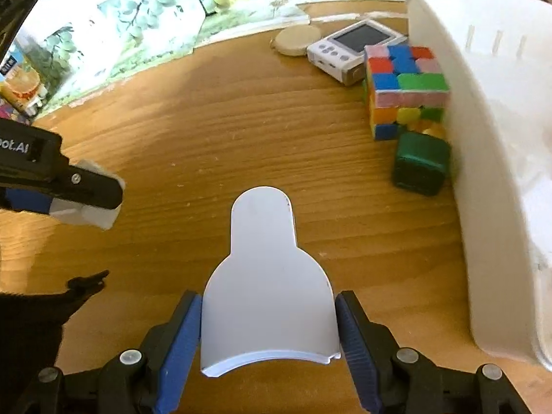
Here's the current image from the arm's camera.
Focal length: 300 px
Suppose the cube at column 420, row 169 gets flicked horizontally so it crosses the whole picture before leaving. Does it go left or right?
left
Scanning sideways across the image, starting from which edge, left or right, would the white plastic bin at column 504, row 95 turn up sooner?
right
